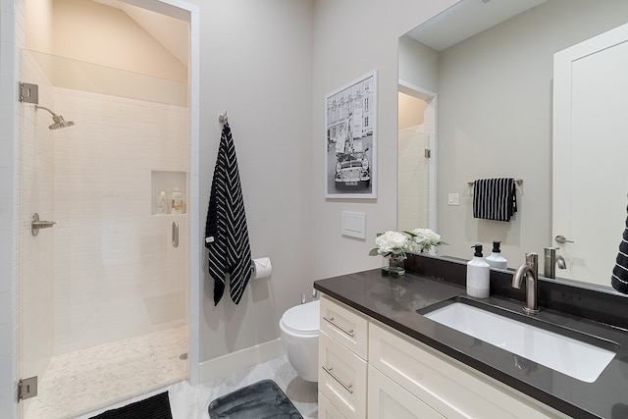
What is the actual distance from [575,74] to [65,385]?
3.02 meters

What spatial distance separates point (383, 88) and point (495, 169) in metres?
0.77

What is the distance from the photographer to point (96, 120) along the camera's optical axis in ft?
6.48

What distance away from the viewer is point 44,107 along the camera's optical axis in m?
1.60

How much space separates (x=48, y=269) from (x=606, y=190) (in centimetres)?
293

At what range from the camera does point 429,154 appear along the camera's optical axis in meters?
1.42

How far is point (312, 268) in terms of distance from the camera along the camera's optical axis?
2287mm

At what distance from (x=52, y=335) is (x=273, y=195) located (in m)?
1.79

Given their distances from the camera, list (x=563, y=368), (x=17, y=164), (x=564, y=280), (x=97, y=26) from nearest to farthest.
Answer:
(x=563, y=368), (x=564, y=280), (x=17, y=164), (x=97, y=26)

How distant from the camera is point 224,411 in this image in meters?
1.56

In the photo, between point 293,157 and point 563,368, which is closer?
point 563,368

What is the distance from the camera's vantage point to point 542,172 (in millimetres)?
1047

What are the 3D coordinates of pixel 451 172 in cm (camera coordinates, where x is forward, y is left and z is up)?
(133, -66, 18)

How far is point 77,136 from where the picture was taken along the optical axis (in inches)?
75.0

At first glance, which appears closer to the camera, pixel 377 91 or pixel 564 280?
pixel 564 280

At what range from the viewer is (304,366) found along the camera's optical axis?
1.52 m

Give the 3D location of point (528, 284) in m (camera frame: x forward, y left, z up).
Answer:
(0.95, -0.73, -0.25)

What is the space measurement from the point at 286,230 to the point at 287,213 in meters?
0.13

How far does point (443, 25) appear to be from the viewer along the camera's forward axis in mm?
1339

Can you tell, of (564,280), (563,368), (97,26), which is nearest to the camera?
(563,368)

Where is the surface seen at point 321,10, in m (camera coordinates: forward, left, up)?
(2.12, -0.06, 1.52)

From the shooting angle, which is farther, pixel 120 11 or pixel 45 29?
pixel 120 11

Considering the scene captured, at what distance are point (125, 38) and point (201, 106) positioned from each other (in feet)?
4.43
